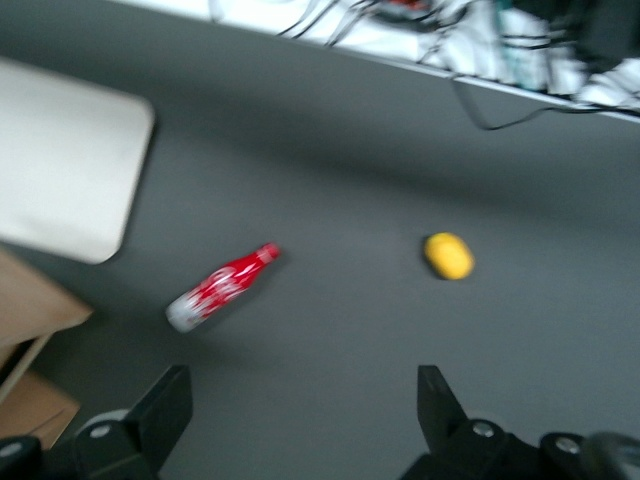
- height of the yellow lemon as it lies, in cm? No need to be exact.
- ~5 centimeters.
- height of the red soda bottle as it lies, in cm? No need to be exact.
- ~5 centimeters.
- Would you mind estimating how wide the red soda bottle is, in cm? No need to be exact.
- ~5 centimeters.
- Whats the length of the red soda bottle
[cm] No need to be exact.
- ~20 centimeters.
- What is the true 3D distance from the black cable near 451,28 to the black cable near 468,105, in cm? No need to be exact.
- ~13 centimeters.
